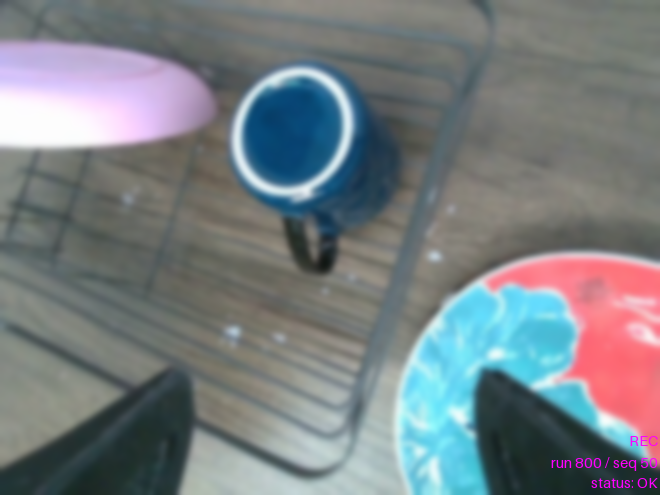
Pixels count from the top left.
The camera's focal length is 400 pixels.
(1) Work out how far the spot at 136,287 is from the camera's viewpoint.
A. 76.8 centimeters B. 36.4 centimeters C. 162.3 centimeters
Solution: B.
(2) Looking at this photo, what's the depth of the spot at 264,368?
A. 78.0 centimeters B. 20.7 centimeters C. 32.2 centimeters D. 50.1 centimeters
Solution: C.
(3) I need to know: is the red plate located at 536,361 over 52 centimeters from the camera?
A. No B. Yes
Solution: A.
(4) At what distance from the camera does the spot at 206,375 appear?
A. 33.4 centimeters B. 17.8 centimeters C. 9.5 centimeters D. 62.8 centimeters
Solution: A.
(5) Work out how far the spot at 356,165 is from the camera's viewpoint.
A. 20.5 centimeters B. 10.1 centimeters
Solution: A.
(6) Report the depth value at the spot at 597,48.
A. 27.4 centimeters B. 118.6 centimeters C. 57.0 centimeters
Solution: A.
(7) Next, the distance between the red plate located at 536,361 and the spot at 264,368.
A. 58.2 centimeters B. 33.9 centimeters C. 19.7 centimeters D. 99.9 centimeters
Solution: C.
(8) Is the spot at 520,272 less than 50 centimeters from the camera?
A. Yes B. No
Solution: A.
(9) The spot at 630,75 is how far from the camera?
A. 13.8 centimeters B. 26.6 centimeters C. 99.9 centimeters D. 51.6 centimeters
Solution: B.
